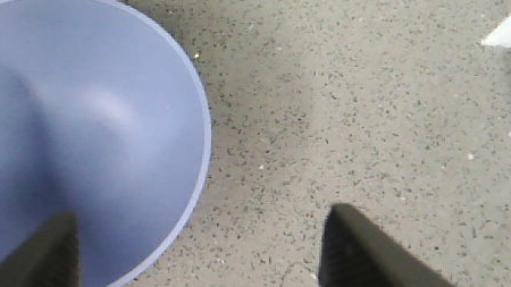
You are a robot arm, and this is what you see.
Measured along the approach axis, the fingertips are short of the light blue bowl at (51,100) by 19.7 cm.
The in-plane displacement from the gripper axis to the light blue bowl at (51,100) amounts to 8.6 cm to the left and 4.2 cm down.
